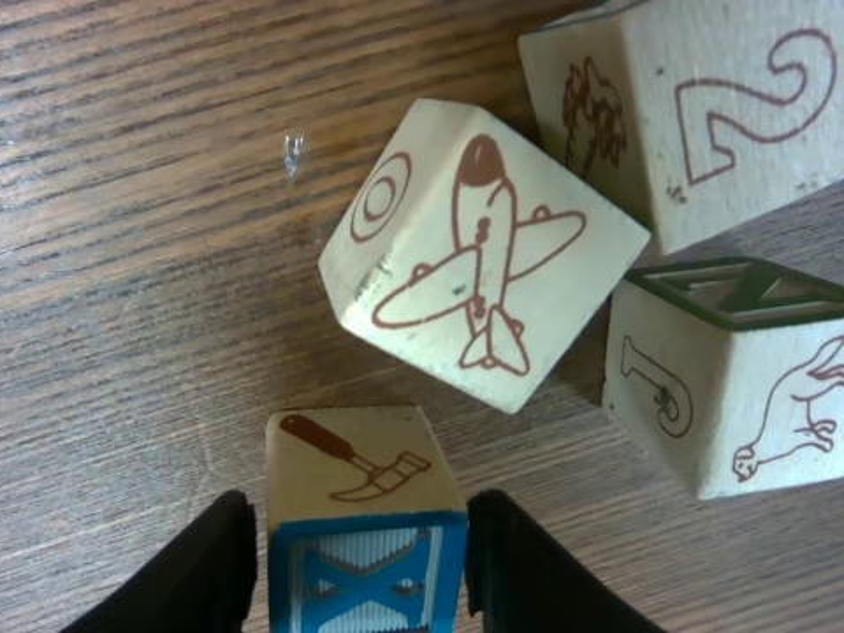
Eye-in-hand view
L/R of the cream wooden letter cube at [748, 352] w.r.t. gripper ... Right
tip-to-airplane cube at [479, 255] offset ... 1.4 cm to the right / 4.9 cm up / 0.6 cm back
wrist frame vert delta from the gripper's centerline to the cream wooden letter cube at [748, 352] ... 3.2 cm up
